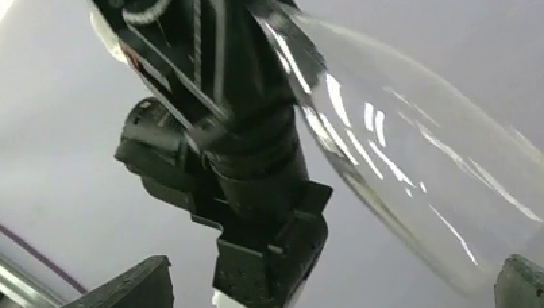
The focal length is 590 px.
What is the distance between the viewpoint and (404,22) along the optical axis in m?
0.782

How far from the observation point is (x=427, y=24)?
77.9 centimetres

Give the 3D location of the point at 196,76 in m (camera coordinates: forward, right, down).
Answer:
(0.278, -0.034, -0.035)

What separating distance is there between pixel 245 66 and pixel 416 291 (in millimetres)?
608

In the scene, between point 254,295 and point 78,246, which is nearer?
point 254,295

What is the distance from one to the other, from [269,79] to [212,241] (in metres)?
0.563

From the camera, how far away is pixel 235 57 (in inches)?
9.98

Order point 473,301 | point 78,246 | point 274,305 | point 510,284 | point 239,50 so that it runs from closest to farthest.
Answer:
point 510,284 → point 239,50 → point 274,305 → point 473,301 → point 78,246

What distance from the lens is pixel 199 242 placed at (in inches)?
31.76

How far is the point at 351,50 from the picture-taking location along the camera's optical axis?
205 millimetres

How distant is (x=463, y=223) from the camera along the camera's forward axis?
177mm

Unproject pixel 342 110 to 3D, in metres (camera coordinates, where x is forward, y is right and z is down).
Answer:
(0.197, 0.024, -0.015)

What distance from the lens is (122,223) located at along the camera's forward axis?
0.820 meters

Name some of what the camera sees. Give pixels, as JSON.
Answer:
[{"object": "clear wine glass", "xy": [405, 158]}]

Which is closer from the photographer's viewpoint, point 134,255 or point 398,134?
point 398,134

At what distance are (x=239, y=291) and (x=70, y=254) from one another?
1.577 feet

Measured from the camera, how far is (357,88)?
198 mm

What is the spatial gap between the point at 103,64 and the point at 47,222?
0.750ft
